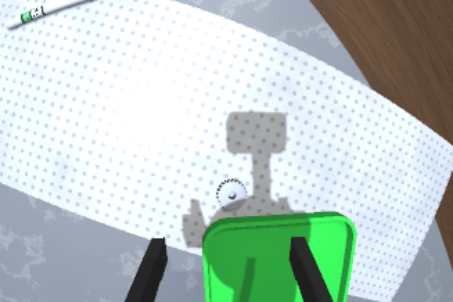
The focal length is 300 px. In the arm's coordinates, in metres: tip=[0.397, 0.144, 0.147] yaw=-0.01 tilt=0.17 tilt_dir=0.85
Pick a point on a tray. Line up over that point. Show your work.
Tray: pixel (269, 292)
Where the gripper would land: (214, 195)
Gap right in the picture ≈ 0.057 m
Gap up in the picture ≈ -0.111 m
Picture right, in the arm's axes = (cos(yaw), sin(yaw)) = (cos(-0.01), sin(-0.01)) = (1.000, -0.010)
Picture up, in the arm's axes = (-sin(yaw), cos(yaw)) = (0.010, 1.000)
Move = gap right · picture right + gap up · picture up = 0.057 · (1.000, -0.010) + (-0.111) · (0.010, 1.000) = (0.056, -0.112) m
New position = tip + move = (0.397, 0.144) + (0.056, -0.112) = (0.453, 0.032) m
Distance to move = √(0.056² + (-0.112)²) = 0.125 m
Lined up already (within 0.02 m)? 0.125 ≥ 0.02, so no
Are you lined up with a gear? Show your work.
Gear: pixel (237, 196)
Where the gripper would land: (214, 195)
Gap right in the picture ≈ 0.021 m
Gap up in the picture ≈ 0.001 m
Picture right, in the arm's axes = (cos(yaw), sin(yaw)) = (cos(-0.01), sin(-0.01)) = (1.000, -0.010)
Picture up, in the arm's axes = (-sin(yaw), cos(yaw)) = (0.010, 1.000)
Move = gap right · picture right + gap up · picture up = 0.021 · (1.000, -0.010) + 0.001 · (0.010, 1.000) = (0.021, 0.001) m
New position = tip + move = (0.397, 0.144) + (0.021, 0.001) = (0.418, 0.145) m
Distance to move = √(0.021² + 0.001²) = 0.021 m
Lined up (within 0.02 m)? 0.021 ≥ 0.02, so no
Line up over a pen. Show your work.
Pen: pixel (57, 6)
Where the gripper would land: (214, 195)
Gap right in the picture ≈ -0.148 m
Gap up in the picture ≈ 0.193 m
Picture right, in the arm's axes = (cos(yaw), sin(yaw)) = (cos(-0.01), sin(-0.01)) = (1.000, -0.010)
Picture up, in the arm's axes = (-sin(yaw), cos(yaw)) = (0.010, 1.000)
Move = gap right · picture right + gap up · picture up = -0.148 · (1.000, -0.010) + 0.193 · (0.010, 1.000) = (-0.146, 0.194) m
New position = tip + move = (0.397, 0.144) + (-0.146, 0.194) = (0.251, 0.338) m
Distance to move = √((-0.146)² + 0.194²) = 0.243 m
Lined up already (within 0.02 m)? 0.243 ≥ 0.02, so no
